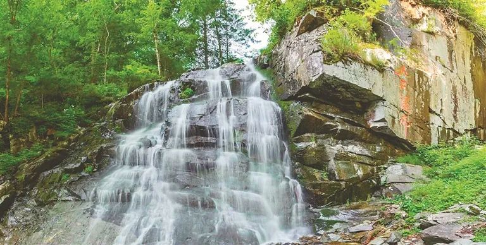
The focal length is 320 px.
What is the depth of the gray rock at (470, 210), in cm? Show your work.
Edges: (461, 205), (481, 212)
True span ≈ 33.1 cm
Span in pixels = √((481 − 461)² + (212 − 205)²) = 21 px
Depth = focal length × true span ÷ span in pixels = 320 × 33.1 ÷ 21 = 504.4 cm
